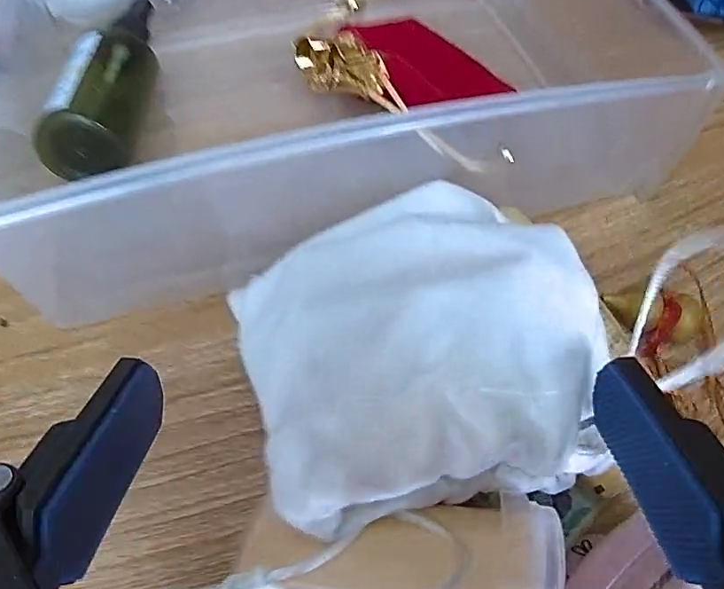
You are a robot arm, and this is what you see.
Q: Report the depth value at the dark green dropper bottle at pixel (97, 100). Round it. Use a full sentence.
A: The camera sees the dark green dropper bottle at pixel (97, 100) at a depth of 17 centimeters.
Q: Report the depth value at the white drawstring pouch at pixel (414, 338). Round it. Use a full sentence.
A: The camera sees the white drawstring pouch at pixel (414, 338) at a depth of 10 centimeters.
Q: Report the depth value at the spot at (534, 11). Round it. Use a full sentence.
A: The camera sees the spot at (534, 11) at a depth of 25 centimeters.
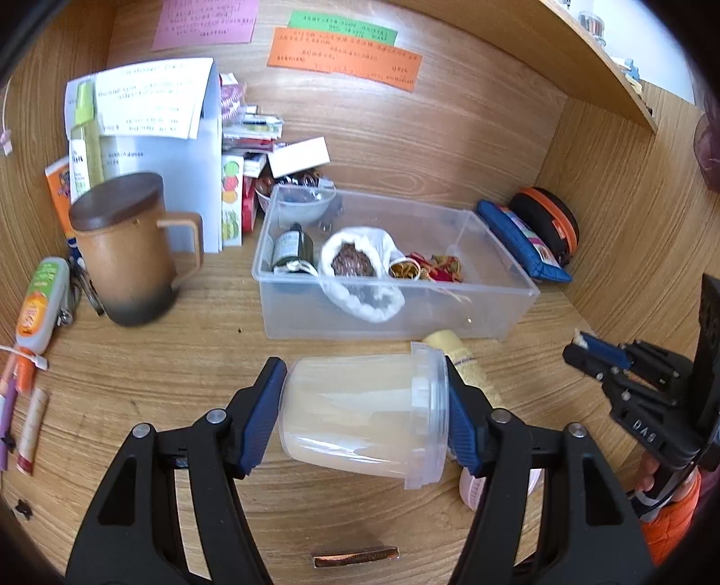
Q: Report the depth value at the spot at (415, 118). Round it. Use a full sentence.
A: The camera sees the spot at (415, 118) at a depth of 35 centimeters.
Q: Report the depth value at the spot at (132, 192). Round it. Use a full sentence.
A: The camera sees the spot at (132, 192) at a depth of 14 centimeters.
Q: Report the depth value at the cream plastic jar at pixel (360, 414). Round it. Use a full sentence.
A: The camera sees the cream plastic jar at pixel (360, 414) at a depth of 9 centimeters.
